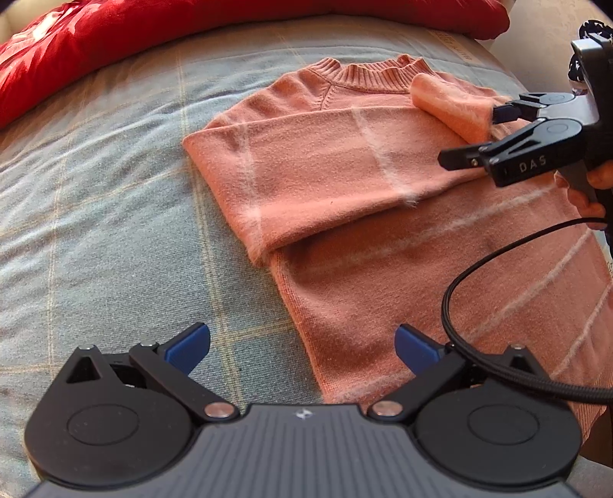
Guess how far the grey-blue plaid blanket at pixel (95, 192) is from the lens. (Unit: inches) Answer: 8.7 inches
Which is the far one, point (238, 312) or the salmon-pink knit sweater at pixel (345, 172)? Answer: The salmon-pink knit sweater at pixel (345, 172)
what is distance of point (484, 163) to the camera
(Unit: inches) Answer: 6.3 inches
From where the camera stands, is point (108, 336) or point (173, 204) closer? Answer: Point (108, 336)
